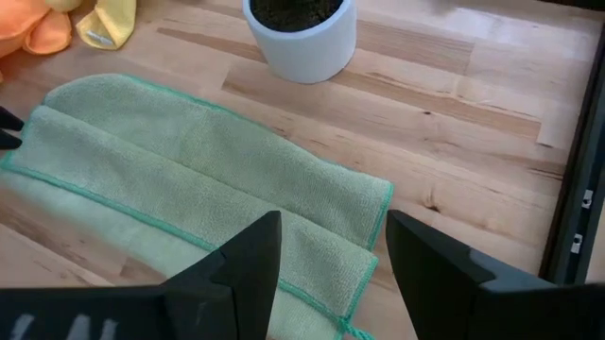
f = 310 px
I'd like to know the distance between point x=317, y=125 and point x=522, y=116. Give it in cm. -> Close to 18.8 cm.
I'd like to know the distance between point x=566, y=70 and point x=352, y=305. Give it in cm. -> Close to 28.9 cm.
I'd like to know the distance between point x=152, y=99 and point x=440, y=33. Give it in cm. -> Close to 31.7 cm.
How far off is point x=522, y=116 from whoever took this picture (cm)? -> I'd estimate 27.5 cm.
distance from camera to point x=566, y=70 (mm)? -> Depth: 279 mm.
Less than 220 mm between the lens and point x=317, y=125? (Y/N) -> N.
